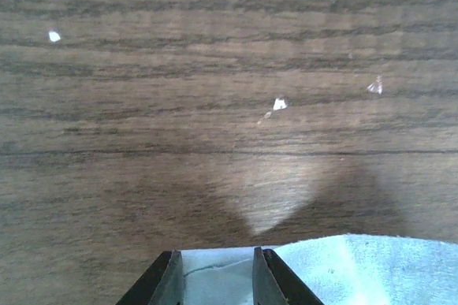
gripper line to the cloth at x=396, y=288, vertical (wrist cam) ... Down by 1.5 cm.
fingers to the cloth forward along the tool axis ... 0.5 cm.
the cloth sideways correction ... Right by 6.2 cm.
